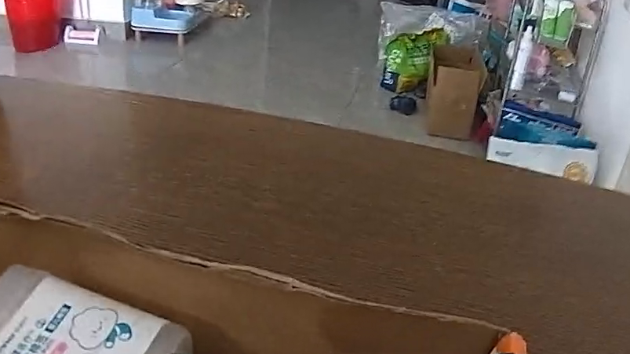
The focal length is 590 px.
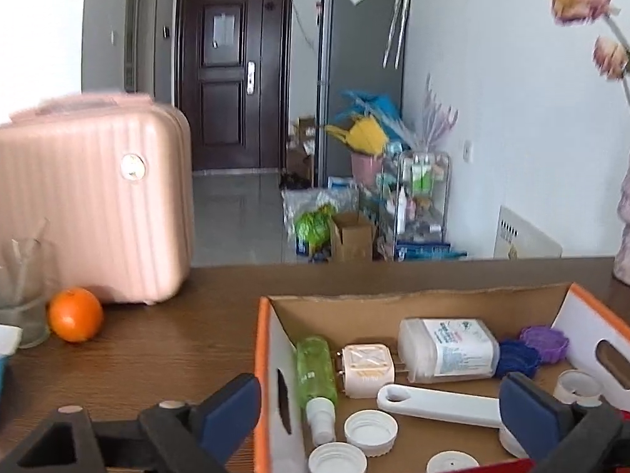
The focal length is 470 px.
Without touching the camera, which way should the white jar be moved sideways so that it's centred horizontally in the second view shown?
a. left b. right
a
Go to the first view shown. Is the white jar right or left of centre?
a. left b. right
a
